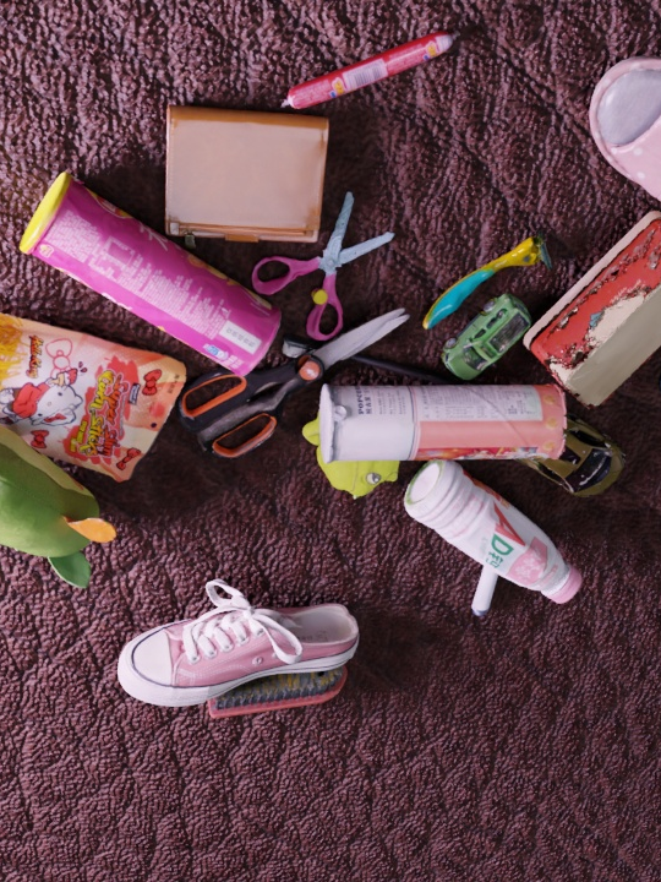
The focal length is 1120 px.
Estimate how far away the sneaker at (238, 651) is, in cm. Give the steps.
Edge pixels: (117, 673), (352, 614)
True size across the view ≈ 23.5 cm
Size in pixels = sqrt((352 - 117)^2 + (673 - 614)^2) = 242 px
Depth = focal length * true size / size in pixels = 1120 * 23.5 / 242 = 108.8 cm
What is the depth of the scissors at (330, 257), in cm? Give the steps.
Edge pixels: (350, 192), (262, 294)
True size across the view ≈ 11.7 cm
Size in pixels = sqrt((350 - 262)^2 + (294 - 192)^2) = 135 px
Depth = focal length * true size / size in pixels = 1120 * 11.7 / 135 = 97.1 cm
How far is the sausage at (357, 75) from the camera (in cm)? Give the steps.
Edge pixels: (282, 104), (454, 38)
True size across the view ≈ 14.9 cm
Size in pixels = sqrt((454 - 282)^2 + (104 - 38)^2) = 184 px
Depth = focal length * true size / size in pixels = 1120 * 14.9 / 184 = 90.7 cm
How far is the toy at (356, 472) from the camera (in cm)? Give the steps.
Edge pixels: (302, 428), (397, 479)
True size across the view ≈ 10.2 cm
Size in pixels = sqrt((397 - 302)^2 + (479 - 428)^2) = 108 px
Depth = focal length * true size / size in pixels = 1120 * 10.2 / 108 = 105.8 cm
